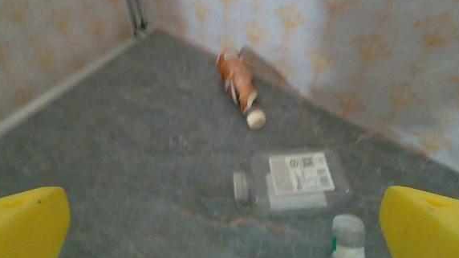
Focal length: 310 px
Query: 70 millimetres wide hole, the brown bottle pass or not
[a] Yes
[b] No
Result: [a] Yes
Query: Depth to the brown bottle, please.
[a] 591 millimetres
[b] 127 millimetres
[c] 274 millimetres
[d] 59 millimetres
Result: [a] 591 millimetres
